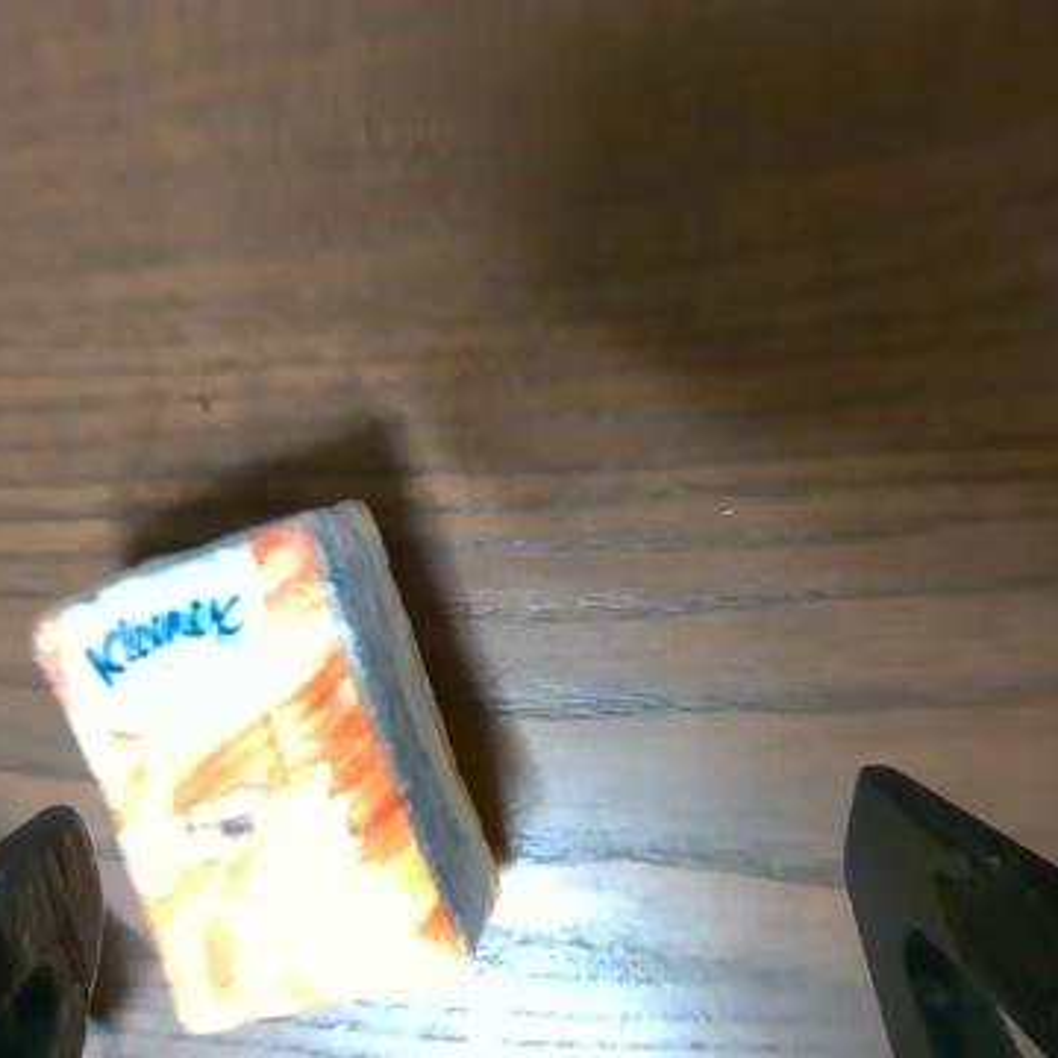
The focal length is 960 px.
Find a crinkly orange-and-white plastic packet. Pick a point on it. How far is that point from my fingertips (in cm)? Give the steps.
Where the fingertips would meet: at (445, 874), depth ≈ 9.5 cm
Crinkly orange-and-white plastic packet: at (230, 665), depth ≈ 14.1 cm
Forward = object depth − fingertip depth = 14.1 − 9.5 = 4.6 cm
Right of the fingertips ≈ -3.2 cm
Down from the fingertips ≈ -1.4 cm
Distance = √(forward² + right² + down²) = √(4.6² + (-3.2)² + (-1.4)²) = 5.8 cm
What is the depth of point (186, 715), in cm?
14.3
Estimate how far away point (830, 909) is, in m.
0.157
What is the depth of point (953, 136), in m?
0.142
